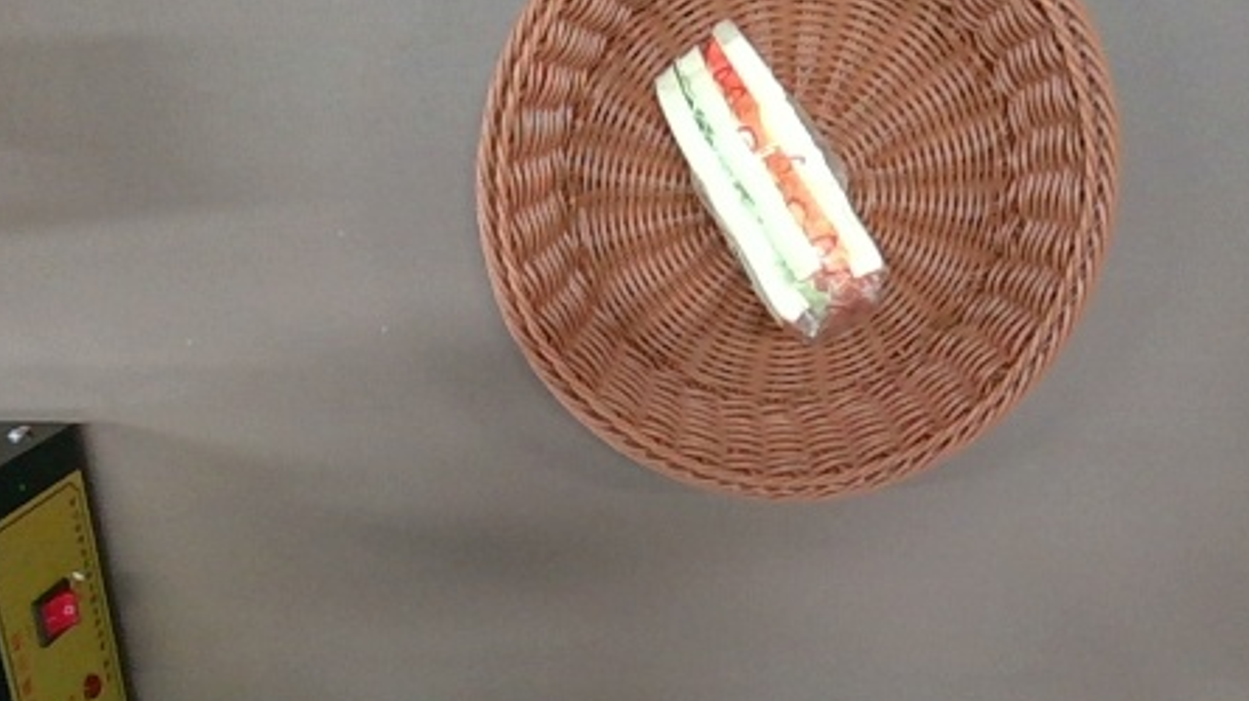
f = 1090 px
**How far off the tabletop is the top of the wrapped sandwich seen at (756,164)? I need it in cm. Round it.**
13 cm

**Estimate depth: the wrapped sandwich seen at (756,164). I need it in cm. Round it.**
46 cm

